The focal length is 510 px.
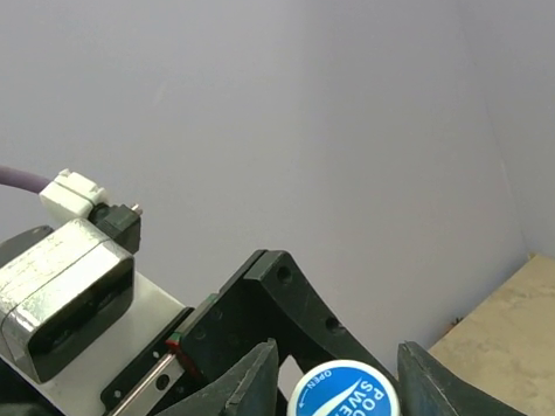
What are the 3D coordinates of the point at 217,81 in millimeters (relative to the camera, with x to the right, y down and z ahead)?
(-74, -162, 676)

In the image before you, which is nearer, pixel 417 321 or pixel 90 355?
pixel 90 355

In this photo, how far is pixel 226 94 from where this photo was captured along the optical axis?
2.240 ft

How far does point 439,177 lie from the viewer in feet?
2.73

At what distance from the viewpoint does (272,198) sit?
0.73 metres

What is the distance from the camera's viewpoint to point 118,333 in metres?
0.20

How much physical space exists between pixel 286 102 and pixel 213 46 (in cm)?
12.0

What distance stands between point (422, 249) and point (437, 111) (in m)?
0.23

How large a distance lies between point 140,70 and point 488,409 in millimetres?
626

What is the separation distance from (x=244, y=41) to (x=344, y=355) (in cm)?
54.2

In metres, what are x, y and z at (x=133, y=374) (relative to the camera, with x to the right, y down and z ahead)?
(-0.055, 0.064, 0.200)

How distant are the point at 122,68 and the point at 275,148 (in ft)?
0.71

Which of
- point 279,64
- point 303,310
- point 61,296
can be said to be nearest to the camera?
point 61,296

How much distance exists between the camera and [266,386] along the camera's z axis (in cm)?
11.7

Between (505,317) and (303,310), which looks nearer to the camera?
(303,310)

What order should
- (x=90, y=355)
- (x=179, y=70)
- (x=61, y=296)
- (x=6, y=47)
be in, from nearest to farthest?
(x=61, y=296) < (x=90, y=355) < (x=6, y=47) < (x=179, y=70)

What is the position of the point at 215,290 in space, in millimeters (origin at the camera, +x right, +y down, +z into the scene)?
(-84, 115, 721)

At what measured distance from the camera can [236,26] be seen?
0.67m

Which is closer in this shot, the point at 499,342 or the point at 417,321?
the point at 499,342

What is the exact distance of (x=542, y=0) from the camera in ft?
2.16

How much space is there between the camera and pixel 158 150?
66.5 centimetres

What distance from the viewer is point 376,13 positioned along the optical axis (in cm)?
74.0

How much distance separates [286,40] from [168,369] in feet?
1.89
